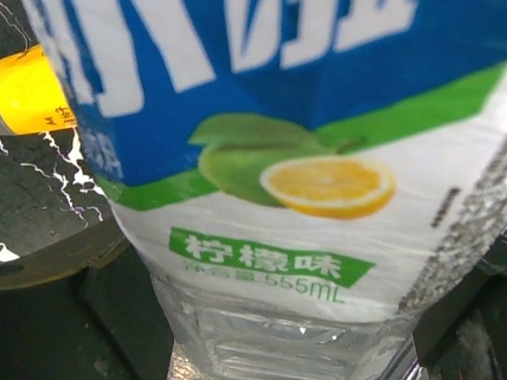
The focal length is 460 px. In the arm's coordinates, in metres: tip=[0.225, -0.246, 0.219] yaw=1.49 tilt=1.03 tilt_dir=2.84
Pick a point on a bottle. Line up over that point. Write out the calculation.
Bottle: pixel (14, 97)
Spot straight below the gripper: (293, 186)
Offset right in the picture ≈ -0.116 m
Offset up in the picture ≈ 0.049 m
Picture right, in the arm's axes = (cos(yaw), sin(yaw)) = (cos(1.49), sin(1.49)) = (0.081, 0.997)
Picture up, in the arm's axes = (-sin(yaw), cos(yaw)) = (-0.997, 0.081)
Move = offset right × picture right + offset up × picture up = -0.116 × (0.081, 0.997) + 0.049 × (-0.997, 0.081) = (-0.058, -0.112) m
Target = tip + move = (0.225, -0.246) + (-0.058, -0.112) = (0.167, -0.358) m
Distance to move = √((-0.058)² + (-0.112)²) = 0.126 m
Lined up already (within 0.02 m)? 0.126 ≥ 0.02, so no
